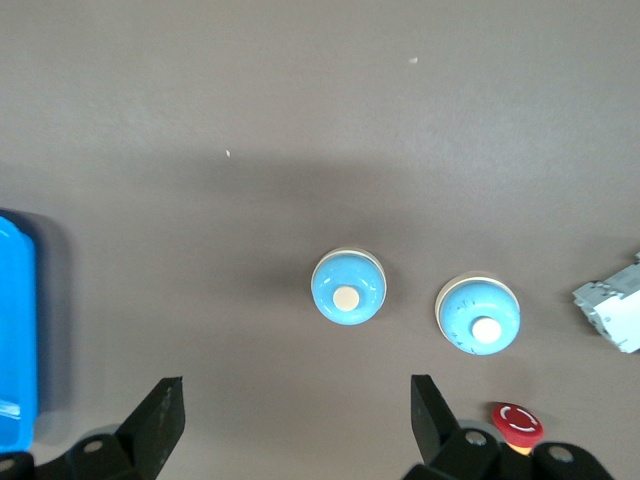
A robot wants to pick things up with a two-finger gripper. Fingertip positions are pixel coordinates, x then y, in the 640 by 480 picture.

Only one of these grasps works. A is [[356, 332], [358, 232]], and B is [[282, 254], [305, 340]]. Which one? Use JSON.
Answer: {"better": "A", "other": "misses"}

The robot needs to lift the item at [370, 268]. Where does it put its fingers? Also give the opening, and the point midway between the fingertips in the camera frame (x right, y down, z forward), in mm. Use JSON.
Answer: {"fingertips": [[303, 265], [396, 300]], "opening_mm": 82, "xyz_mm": [23, 35, 326]}

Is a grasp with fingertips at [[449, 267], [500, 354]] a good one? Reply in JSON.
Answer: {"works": true}

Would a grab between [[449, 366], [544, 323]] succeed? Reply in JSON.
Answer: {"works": false, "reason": "slips"}

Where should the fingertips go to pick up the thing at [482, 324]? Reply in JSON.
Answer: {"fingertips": [[429, 332], [524, 287]]}

